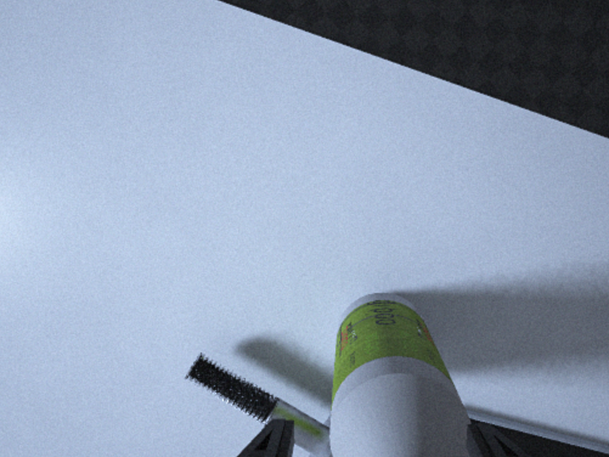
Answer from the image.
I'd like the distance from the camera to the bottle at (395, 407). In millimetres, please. About 161mm.
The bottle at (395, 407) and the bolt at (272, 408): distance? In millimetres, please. Looks like 129mm.
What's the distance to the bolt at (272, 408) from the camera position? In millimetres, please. Around 267mm.
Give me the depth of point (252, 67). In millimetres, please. About 259mm from the camera.
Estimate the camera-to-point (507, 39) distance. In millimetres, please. Roughly 238mm.
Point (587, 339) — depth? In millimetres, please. 264mm or so.
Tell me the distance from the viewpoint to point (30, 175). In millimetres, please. Approximately 289mm.
